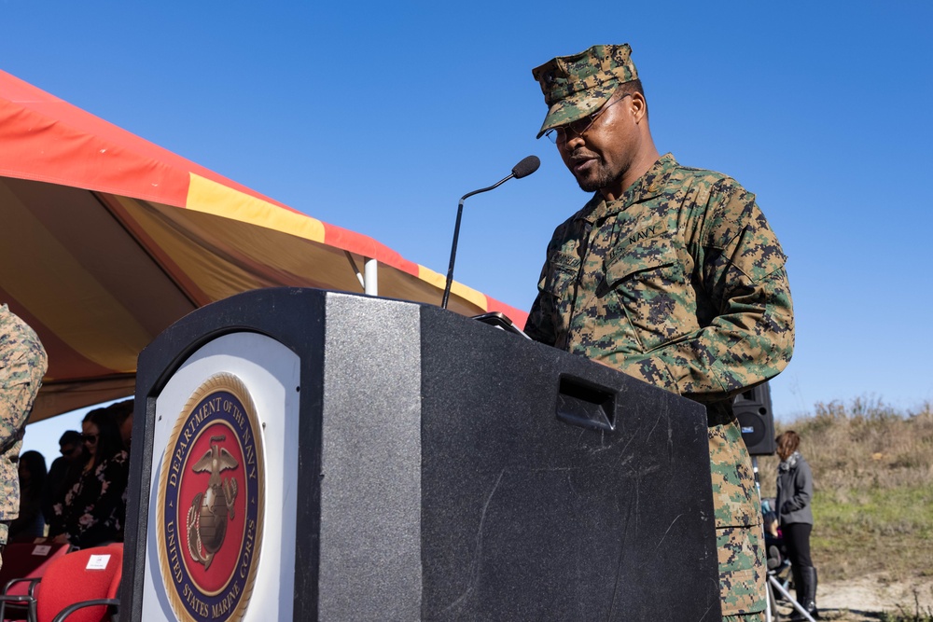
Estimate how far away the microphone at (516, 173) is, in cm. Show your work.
Edges: (538, 157), (441, 305)
Physical size parallel to the image plane: about 36.6 cm
Size in pixels = sqrt((538 - 441)^2 + (305 - 157)^2) = 177 px
Focal length: about 910 px
Distance = focal length * physical size / size in pixels = 910 * 36.6 / 177 = 188.2 cm
